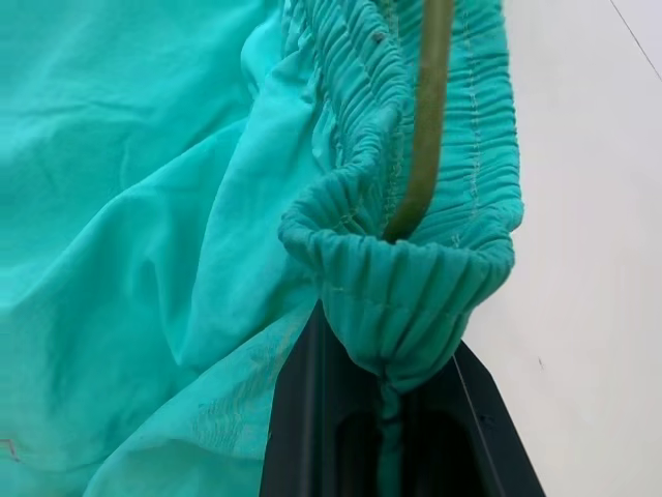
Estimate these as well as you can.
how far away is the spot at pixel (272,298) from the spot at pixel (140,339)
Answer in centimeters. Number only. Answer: 3.9
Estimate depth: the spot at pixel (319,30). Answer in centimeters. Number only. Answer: 9.9
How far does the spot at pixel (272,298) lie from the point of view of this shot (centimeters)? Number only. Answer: 9.8
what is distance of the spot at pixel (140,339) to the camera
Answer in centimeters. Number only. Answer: 10.6
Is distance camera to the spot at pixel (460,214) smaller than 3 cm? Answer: no
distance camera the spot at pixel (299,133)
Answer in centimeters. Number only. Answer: 10.7
